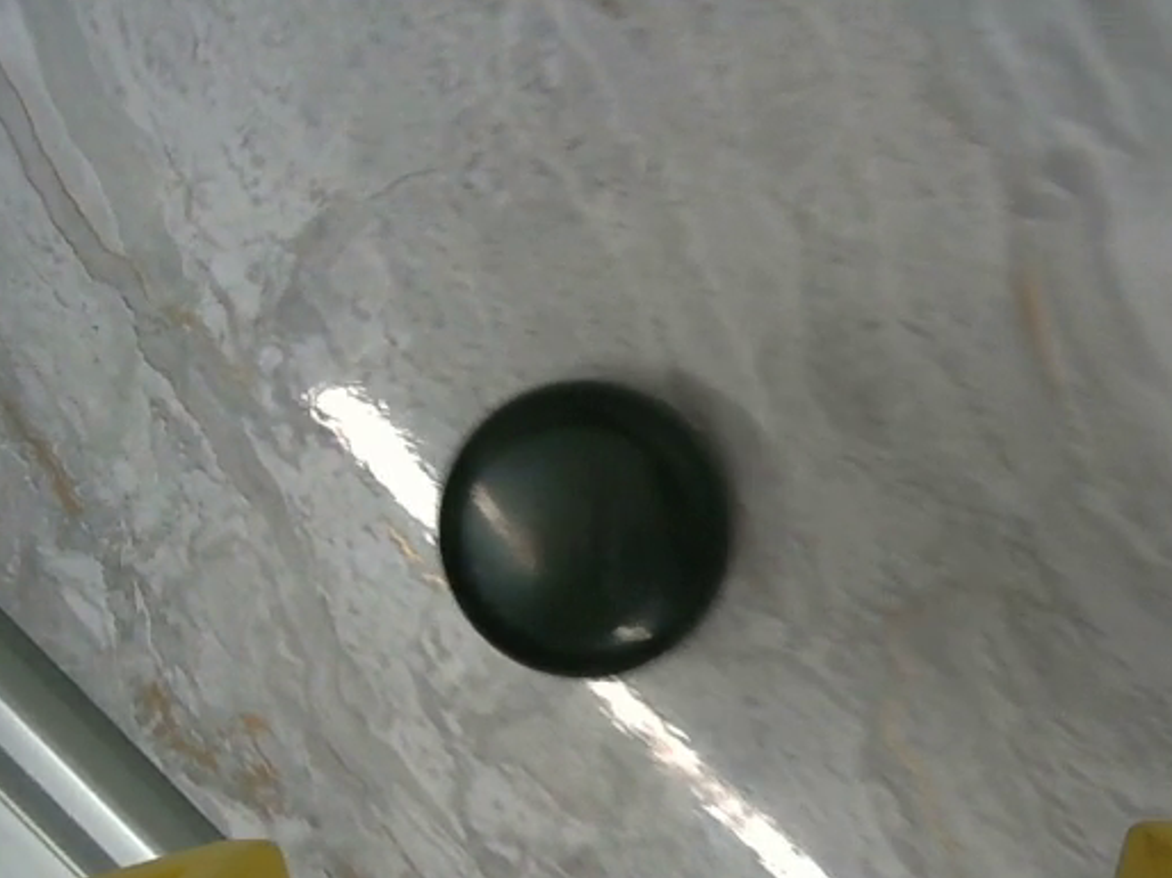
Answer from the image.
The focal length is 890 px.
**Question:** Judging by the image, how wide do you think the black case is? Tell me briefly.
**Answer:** Best guess: 1.9 in.

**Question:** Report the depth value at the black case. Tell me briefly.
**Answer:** 5.6 in from the camera.

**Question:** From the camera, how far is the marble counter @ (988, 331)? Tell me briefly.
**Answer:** Close to 5.7 in.

